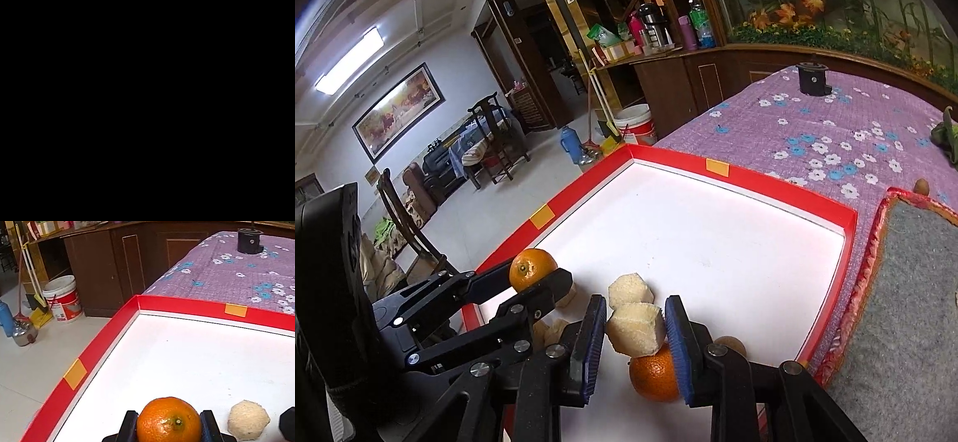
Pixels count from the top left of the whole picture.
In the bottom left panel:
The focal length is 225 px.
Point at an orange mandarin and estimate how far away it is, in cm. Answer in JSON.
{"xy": [169, 434], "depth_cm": 9.7}
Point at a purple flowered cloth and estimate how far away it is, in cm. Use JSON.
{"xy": [281, 273], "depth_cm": 40.8}
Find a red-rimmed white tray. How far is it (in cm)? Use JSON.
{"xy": [238, 319], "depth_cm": 25.1}
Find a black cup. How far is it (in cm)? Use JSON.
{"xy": [249, 240], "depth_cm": 48.6}
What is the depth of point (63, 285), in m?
1.681
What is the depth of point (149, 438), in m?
0.098
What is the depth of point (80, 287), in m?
1.633
